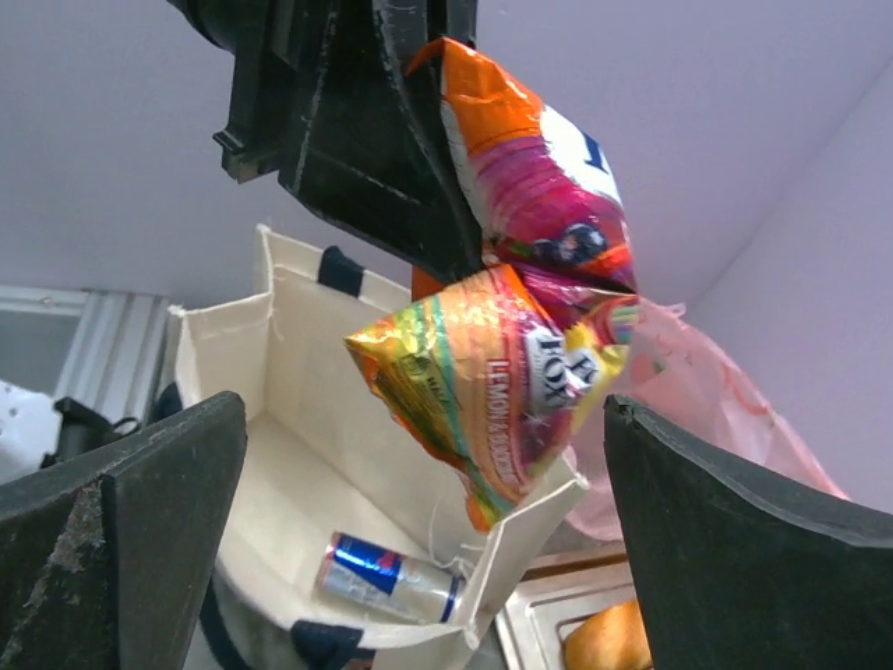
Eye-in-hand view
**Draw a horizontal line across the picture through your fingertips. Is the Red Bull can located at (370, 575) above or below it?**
below

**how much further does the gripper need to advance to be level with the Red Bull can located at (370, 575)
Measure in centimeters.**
9.9 cm

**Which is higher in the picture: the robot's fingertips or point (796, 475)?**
the robot's fingertips

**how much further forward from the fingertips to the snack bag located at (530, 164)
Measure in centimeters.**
5.7 cm

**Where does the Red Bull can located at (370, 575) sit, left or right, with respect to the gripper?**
left

